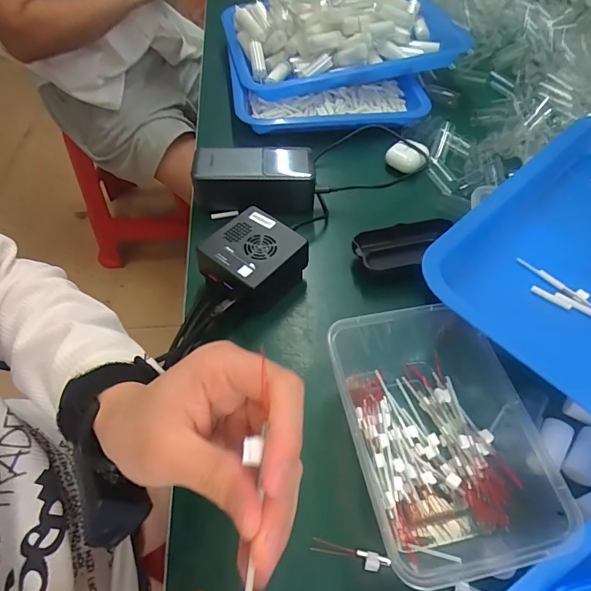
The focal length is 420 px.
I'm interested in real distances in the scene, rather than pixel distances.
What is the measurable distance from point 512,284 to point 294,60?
0.446 m

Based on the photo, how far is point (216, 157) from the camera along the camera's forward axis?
440mm

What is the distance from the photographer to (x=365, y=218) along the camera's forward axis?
0.469m

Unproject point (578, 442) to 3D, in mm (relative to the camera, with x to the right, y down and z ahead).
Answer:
(216, 112, 318)

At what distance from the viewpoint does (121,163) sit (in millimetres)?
940

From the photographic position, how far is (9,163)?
6.137 ft

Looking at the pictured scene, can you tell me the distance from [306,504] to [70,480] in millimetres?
216

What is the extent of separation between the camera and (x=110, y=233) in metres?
1.215

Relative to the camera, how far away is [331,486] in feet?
1.053

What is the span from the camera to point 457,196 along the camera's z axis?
1.592 ft

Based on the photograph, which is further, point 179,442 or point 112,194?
point 112,194

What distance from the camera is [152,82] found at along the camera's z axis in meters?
0.900

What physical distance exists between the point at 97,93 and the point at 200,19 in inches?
20.32

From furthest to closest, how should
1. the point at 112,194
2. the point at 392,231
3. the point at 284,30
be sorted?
the point at 112,194
the point at 284,30
the point at 392,231

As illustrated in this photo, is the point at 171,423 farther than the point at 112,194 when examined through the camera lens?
No

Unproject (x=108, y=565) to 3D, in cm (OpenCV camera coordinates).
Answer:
(-16.4, 23.7, 36.4)

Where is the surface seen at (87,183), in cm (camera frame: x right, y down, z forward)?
(-56.8, -30.6, 113.4)

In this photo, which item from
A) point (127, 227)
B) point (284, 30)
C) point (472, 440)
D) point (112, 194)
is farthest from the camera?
point (112, 194)

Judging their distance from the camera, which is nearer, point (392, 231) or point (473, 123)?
point (392, 231)

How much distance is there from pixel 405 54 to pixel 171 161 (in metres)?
0.541

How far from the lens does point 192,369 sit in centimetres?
18.3

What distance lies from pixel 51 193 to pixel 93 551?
1.863 meters

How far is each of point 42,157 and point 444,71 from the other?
5.735ft
